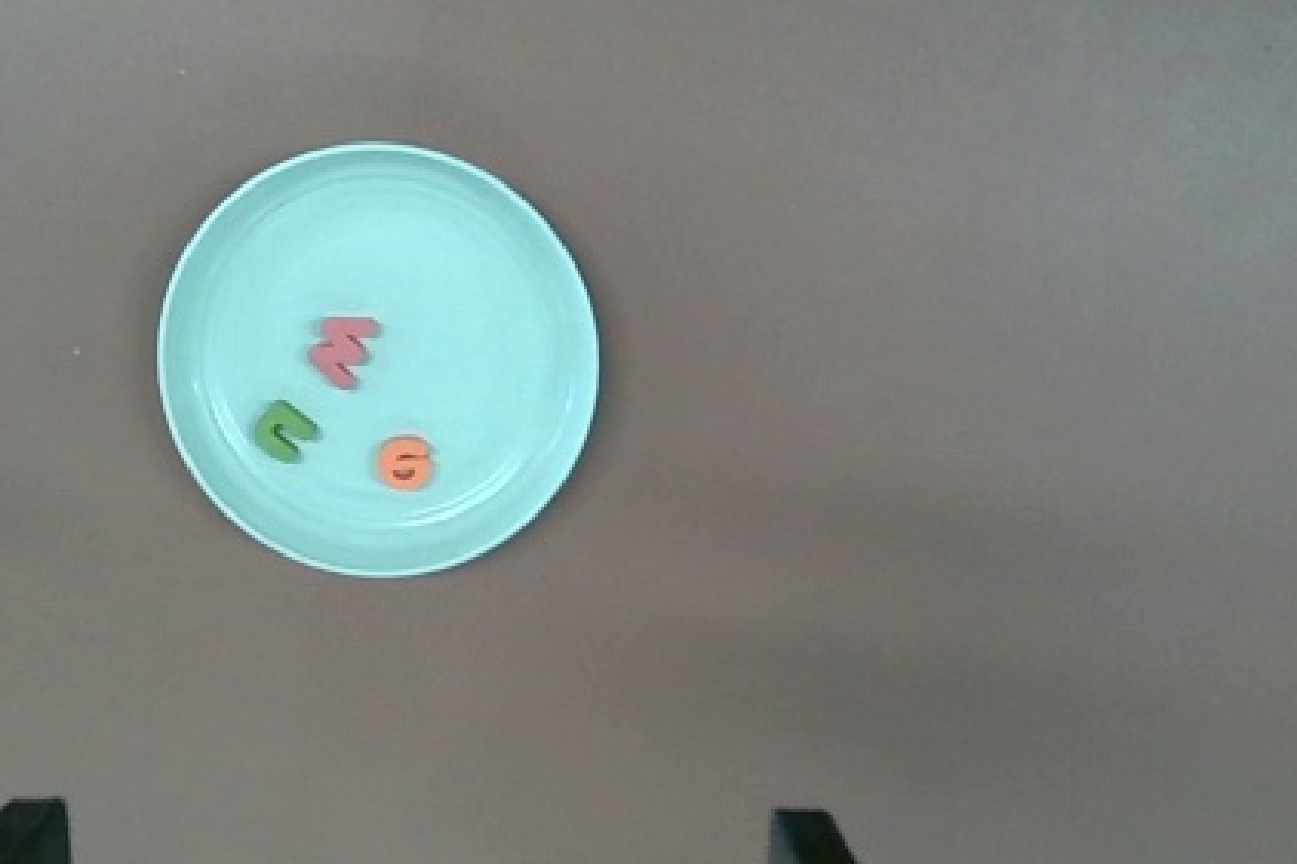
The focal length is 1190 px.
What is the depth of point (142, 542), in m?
0.581
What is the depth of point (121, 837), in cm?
61.4
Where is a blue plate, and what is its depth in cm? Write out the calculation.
Location: (401, 241)
Edge pixels: (158, 361), (597, 361)
Size in the image = 597 - 158 = 439 px
Actual size ≈ 19.9 cm
Distance from the camera = focal length * actual size / size in the image = 1190 * 19.9 / 439 = 53.9 cm
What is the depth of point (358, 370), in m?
0.556
